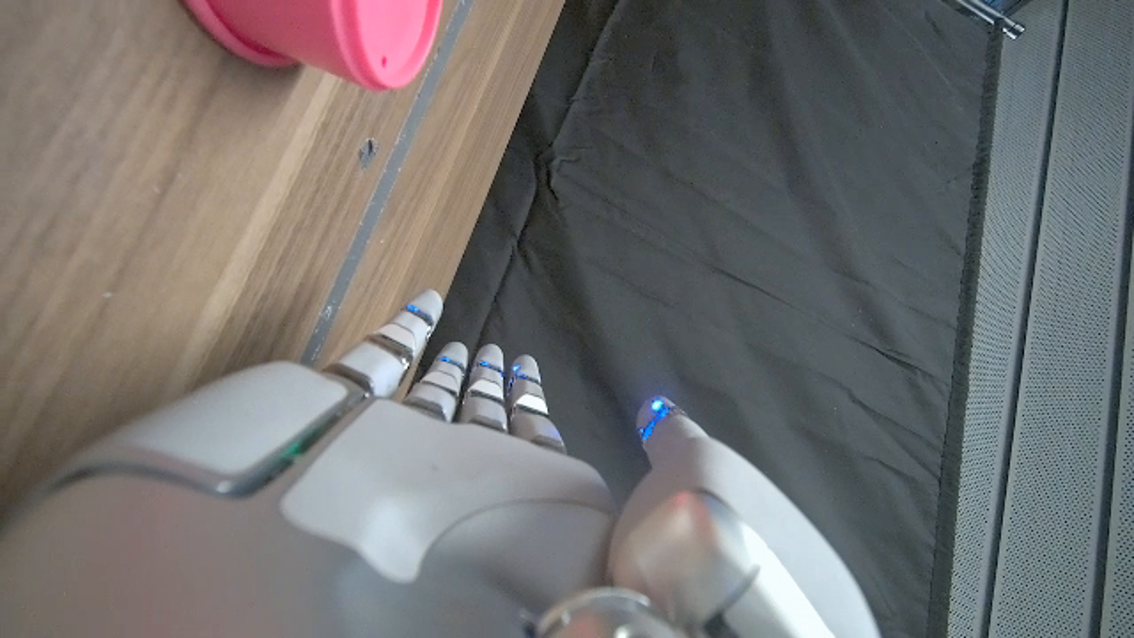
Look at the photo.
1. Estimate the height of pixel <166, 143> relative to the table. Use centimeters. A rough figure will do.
roughly 0 cm
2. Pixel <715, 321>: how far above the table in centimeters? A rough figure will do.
roughly 37 cm
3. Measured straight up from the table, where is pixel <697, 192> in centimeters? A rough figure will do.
roughly 29 cm
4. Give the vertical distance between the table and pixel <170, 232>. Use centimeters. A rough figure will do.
roughly 0 cm
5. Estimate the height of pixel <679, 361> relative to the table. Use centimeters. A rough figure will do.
roughly 33 cm
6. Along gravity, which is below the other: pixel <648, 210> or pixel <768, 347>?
pixel <648, 210>
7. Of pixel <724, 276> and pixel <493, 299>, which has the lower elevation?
pixel <493, 299>
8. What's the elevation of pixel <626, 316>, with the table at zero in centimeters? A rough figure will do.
roughly 24 cm
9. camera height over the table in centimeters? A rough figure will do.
roughly 11 cm
